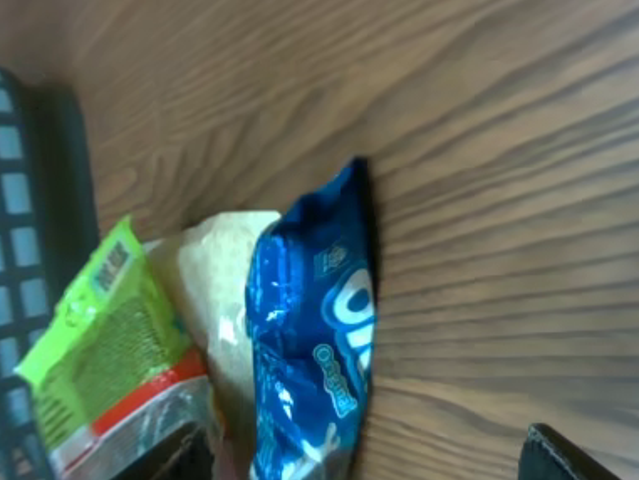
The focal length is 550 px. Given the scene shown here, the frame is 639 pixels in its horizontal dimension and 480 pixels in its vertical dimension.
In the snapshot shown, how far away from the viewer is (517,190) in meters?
0.162

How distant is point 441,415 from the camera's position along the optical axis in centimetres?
19.8

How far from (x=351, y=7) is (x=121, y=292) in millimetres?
168

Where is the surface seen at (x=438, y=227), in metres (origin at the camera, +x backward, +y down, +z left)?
(-0.187, -0.004, -0.042)

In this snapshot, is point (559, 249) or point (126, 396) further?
point (126, 396)

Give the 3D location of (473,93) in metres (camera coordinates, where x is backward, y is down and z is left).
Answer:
(-0.169, -0.046, -0.049)

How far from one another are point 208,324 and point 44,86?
261mm

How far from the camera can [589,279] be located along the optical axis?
149mm

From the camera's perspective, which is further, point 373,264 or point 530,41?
point 373,264

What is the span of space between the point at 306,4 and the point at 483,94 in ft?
0.299

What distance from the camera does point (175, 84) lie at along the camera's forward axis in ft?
1.003

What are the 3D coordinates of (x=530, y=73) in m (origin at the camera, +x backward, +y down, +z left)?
(-0.154, -0.048, -0.061)

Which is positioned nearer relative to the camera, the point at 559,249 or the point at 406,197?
the point at 559,249

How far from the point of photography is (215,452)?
23.9 cm

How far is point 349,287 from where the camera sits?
0.645 ft

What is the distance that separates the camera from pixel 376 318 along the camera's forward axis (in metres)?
0.216

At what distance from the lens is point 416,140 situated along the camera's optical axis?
0.617 feet

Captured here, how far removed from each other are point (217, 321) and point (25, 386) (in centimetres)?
19.9

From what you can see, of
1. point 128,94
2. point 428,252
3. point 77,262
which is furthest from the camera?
point 77,262

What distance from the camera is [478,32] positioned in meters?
0.164

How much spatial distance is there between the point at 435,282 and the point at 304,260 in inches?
1.90

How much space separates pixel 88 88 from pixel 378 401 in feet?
1.010

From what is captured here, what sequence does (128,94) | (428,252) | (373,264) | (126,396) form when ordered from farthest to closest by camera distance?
(128,94) > (126,396) > (373,264) > (428,252)
